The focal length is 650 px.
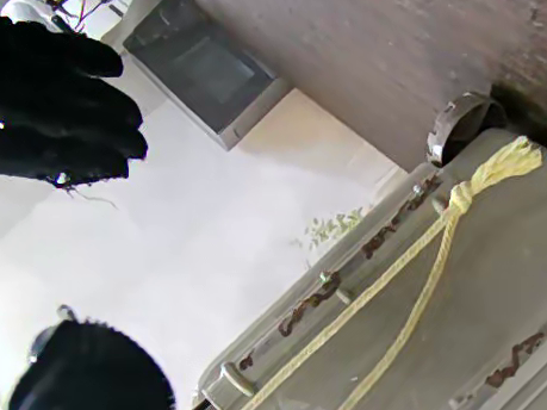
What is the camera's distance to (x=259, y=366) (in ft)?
1.178

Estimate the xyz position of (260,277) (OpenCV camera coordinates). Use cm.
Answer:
(-1.2, 7.9, 72.0)

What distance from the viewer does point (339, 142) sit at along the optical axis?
30.36 inches

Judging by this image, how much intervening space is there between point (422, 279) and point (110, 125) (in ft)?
0.539

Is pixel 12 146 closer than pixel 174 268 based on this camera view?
Yes

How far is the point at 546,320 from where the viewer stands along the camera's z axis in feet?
0.957

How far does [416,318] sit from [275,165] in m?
0.483

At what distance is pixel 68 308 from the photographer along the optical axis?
2.625 ft

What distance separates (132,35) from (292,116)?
1.003 feet

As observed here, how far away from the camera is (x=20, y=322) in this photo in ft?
2.681

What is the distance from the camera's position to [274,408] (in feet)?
1.126

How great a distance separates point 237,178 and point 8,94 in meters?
0.491

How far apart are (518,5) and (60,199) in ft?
2.254

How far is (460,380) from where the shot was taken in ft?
0.965

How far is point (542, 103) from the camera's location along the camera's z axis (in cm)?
36.1

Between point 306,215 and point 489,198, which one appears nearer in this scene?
point 489,198

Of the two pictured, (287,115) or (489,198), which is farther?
(287,115)

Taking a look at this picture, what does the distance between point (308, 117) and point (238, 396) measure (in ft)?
1.635

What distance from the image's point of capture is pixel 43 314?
81.0 cm

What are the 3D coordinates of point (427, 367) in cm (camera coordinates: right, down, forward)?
(7.3, 7.8, 30.3)

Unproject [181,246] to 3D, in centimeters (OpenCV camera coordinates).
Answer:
(-9.8, 5.0, 78.3)
